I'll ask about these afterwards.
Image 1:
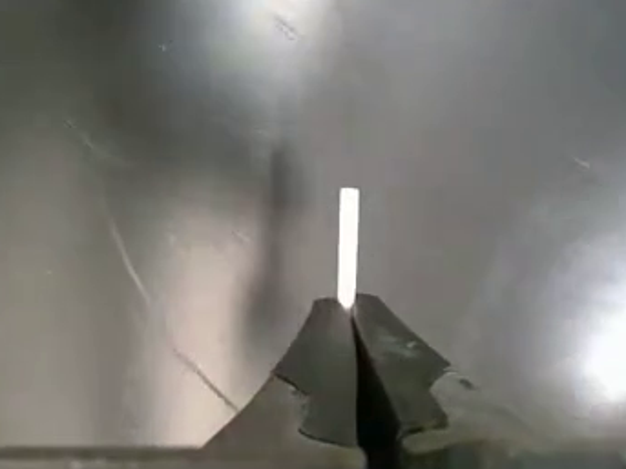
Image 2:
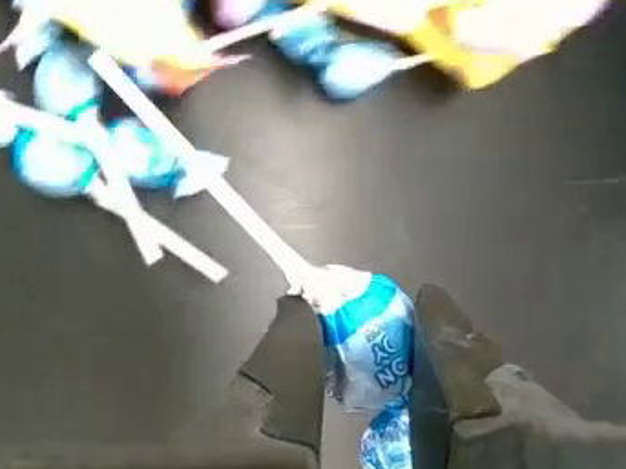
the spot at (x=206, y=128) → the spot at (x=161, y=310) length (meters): 0.067
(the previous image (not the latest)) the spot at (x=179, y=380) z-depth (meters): 0.141
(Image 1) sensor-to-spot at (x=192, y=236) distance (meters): 0.125
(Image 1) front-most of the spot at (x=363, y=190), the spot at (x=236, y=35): spot at (x=236, y=35)
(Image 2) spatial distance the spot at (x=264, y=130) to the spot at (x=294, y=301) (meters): 0.127
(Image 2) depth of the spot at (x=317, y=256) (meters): 0.222
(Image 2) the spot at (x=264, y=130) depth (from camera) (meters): 0.219
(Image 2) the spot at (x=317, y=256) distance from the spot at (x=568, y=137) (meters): 0.123
